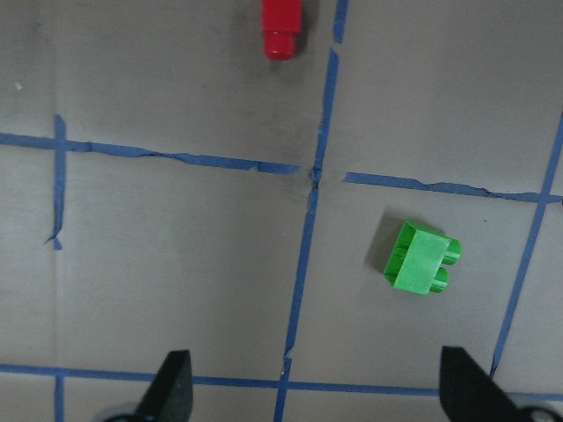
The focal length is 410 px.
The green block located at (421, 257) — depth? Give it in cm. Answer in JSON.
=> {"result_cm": 39.1}
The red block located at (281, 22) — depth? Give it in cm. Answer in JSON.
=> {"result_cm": 32.9}
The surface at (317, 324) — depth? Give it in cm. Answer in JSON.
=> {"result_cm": 43.8}
